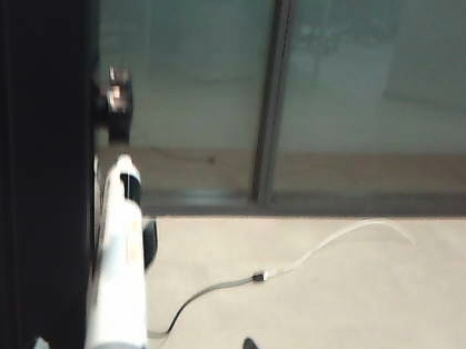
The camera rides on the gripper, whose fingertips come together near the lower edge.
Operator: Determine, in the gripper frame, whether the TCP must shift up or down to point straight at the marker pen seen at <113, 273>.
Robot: Down
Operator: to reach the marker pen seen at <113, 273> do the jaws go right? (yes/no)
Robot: No
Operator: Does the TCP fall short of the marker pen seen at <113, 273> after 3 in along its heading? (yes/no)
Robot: No
